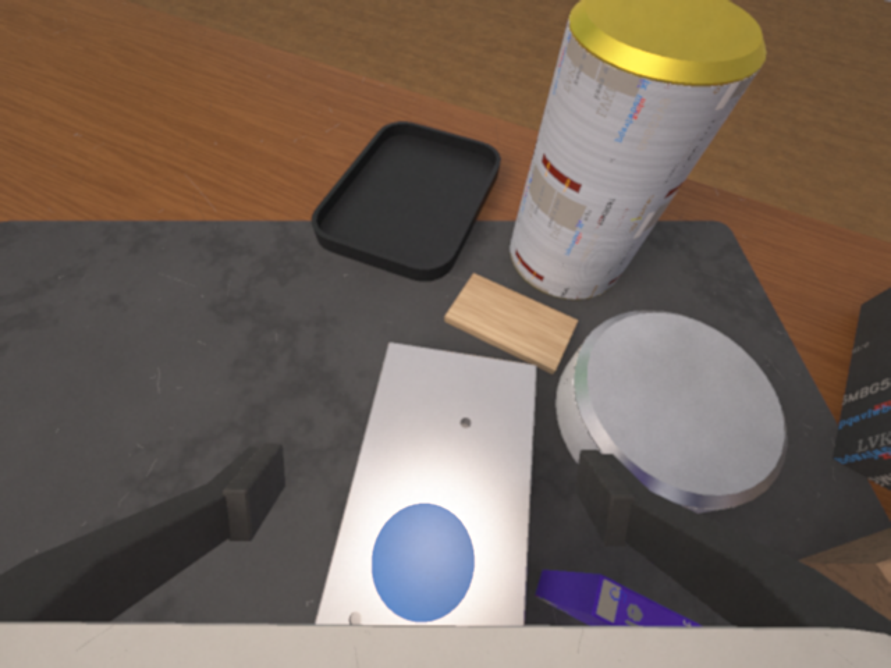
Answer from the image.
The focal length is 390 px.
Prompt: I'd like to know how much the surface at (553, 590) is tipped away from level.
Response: 90°.

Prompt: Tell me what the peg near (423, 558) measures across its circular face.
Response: 0.03 meters.

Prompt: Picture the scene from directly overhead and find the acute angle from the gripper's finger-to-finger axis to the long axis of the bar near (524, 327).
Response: 28°.

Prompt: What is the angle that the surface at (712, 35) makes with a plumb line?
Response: 90°.

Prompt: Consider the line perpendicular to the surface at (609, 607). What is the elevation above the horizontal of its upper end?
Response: 90°.

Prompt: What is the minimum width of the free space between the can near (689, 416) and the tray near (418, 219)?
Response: 0.08 meters.

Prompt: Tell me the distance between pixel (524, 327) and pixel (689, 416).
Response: 0.08 meters.

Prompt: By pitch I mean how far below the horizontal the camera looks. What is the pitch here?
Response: 60°.

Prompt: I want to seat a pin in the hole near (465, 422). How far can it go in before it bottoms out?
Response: 0.01 meters.

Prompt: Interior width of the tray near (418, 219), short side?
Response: 0.08 meters.

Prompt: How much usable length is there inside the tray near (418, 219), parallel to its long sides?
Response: 0.12 meters.

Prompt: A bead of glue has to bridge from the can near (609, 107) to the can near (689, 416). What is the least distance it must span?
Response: 0.03 meters.

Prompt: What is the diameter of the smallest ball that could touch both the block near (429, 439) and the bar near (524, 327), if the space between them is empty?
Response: 0.01 meters.

